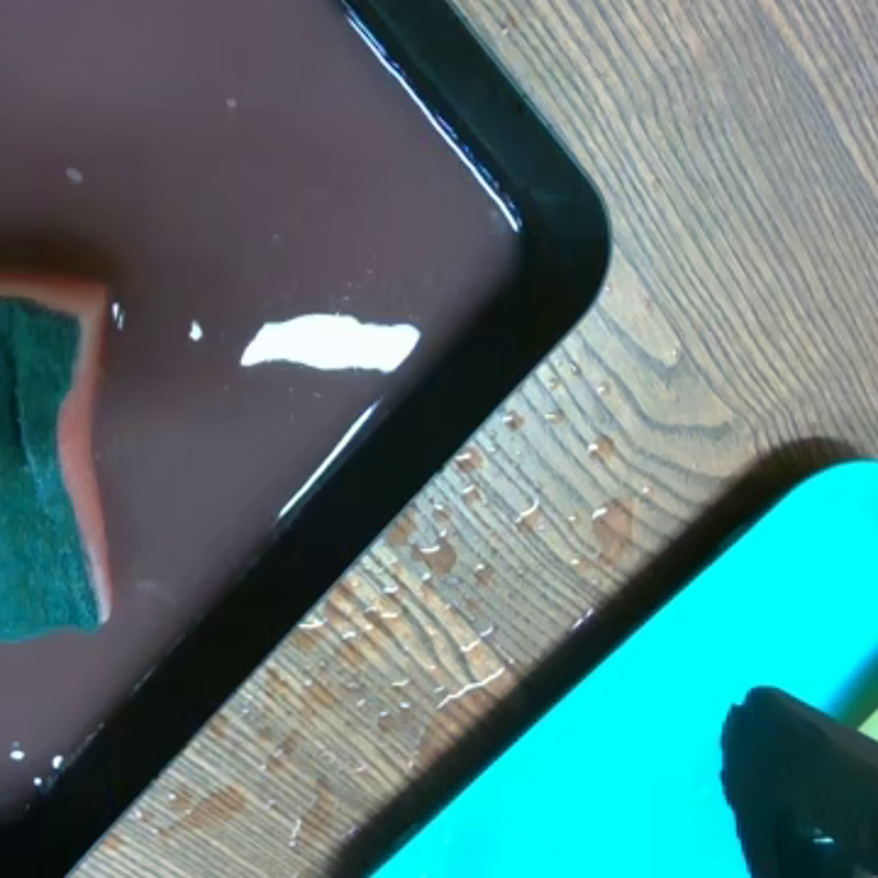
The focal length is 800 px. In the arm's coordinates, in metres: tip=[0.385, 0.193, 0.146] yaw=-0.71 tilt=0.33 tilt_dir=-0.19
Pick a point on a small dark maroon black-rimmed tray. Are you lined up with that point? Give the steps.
Small dark maroon black-rimmed tray: at (540, 220)
Going straight down, the gripper lands at: (196, 416)
Error right in the image: about 0.101 m
Error up in the image: about 0.055 m
Image right, in the arm's axes = (cos(yaw), sin(yaw)) = (cos(-0.71), sin(-0.71)) = (0.758, -0.652)
Image up, in the arm's axes = (-sin(yaw), cos(yaw)) = (0.652, 0.758)
Move = error right * image right + error up * image up = 0.101 * (0.758, -0.652) + 0.055 * (0.652, 0.758) = (0.112, -0.024) m
Goal = tip + move = (0.385, 0.193) + (0.112, -0.024) = (0.497, 0.169) m
Distance to move = sqrt(0.112^2 + (-0.024)^2) = 0.115 m
Lined up (within 0.02 m)? 0.115 >= 0.02, so no
